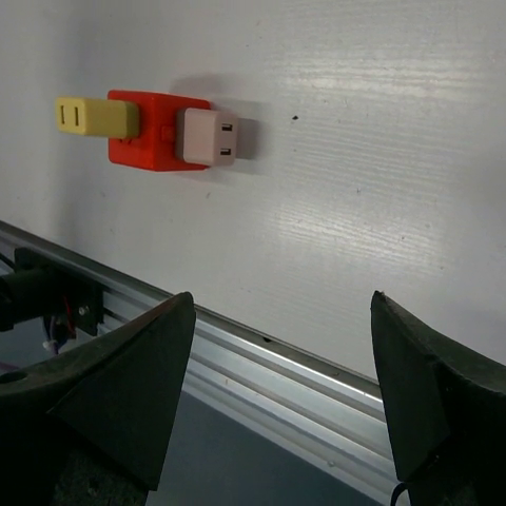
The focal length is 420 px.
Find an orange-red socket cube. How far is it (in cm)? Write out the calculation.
Pixel: (150, 152)
Edges: (154, 170), (159, 93)
Apparent size = sqrt((159 - 154)^2 + (170 - 93)^2) = 77 px
Actual size: about 5.7 cm
Distance = focal length * actual size / apparent size = 420 * 5.7 / 77 = 31.1 cm
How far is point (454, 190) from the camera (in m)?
0.26
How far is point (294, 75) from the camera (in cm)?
30.2
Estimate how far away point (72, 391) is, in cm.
7.0
